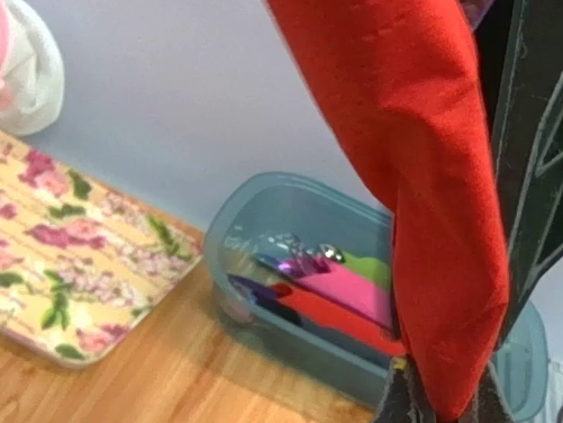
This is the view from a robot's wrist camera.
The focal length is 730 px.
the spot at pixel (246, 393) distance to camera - 66 cm
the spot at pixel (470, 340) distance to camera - 10 cm
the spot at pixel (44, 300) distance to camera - 66 cm
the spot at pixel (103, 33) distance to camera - 83 cm
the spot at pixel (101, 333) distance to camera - 66 cm
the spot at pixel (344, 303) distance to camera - 76 cm
